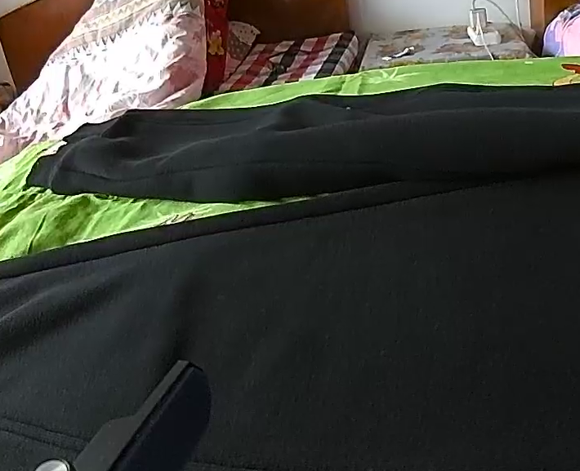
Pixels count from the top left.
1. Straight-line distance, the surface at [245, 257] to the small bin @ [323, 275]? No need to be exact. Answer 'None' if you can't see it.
None
2. What depth does the camera see the surface at [40, 455] at? No need to be exact.
That's 216 millimetres.
3. What depth would a depth sensor at the camera report for the surface at [211, 128]? No need to be exact.
Depth: 521 millimetres.
